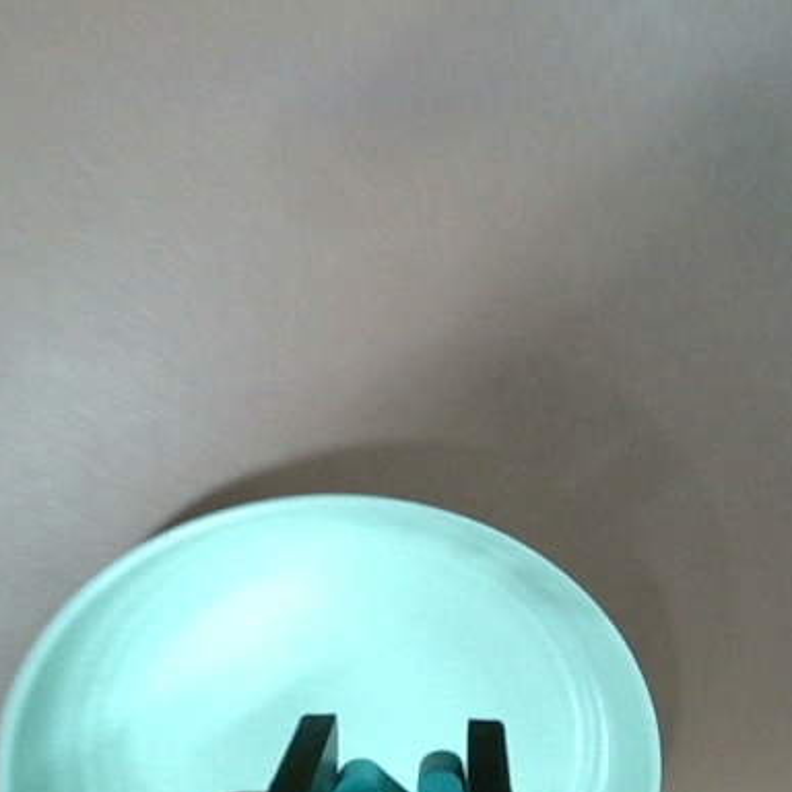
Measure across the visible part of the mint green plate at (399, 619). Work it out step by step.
Actual size ≈ 17.9 cm
Edge pixels: (19, 674), (639, 672)
Size in the image = √((639 − 19)² + (674 − 672)²) = 620 px
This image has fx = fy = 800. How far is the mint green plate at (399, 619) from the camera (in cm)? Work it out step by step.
Depth = focal length × actual size ÷ size in the image = 800 × 17.9 ÷ 620 = 23.1 cm
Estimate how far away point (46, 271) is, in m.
0.218
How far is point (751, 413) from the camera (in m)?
0.248
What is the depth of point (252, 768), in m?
0.260
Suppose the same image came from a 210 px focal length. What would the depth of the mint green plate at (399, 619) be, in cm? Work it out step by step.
Depth = focal length × actual size ÷ size in the image = 210 × 17.9 ÷ 620 = 6.1 cm
